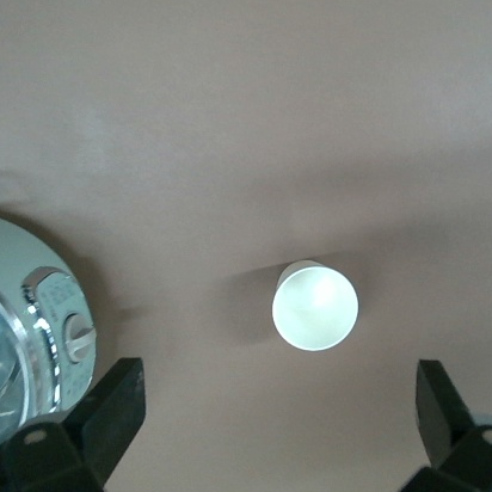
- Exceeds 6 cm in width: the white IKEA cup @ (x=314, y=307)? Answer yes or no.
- Yes
